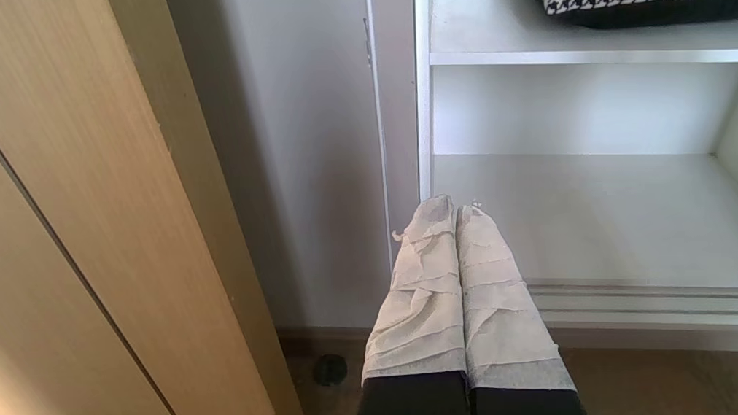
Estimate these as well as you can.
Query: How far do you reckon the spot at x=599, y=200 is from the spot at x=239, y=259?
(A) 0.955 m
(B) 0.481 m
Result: A
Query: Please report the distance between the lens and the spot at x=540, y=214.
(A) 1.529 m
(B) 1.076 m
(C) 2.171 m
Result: B
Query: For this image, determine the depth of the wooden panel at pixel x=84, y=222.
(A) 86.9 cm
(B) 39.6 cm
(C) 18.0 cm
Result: B
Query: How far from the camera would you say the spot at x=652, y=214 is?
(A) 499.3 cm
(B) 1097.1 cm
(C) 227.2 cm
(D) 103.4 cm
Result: D
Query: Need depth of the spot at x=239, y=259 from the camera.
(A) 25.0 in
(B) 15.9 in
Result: B
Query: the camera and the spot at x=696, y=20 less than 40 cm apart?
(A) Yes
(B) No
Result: B
